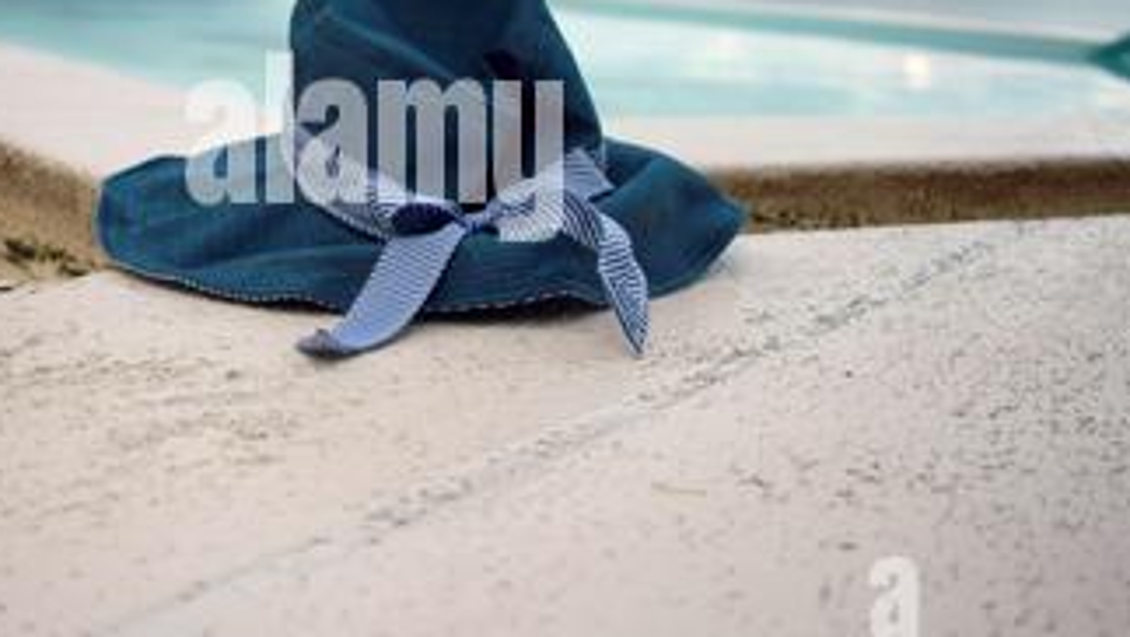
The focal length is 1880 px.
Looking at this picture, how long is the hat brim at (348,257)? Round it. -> About 36cm
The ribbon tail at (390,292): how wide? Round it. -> About 3cm
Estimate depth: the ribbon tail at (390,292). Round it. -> About 98cm
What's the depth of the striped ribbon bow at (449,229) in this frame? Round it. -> About 102cm
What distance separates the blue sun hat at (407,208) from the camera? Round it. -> About 102cm
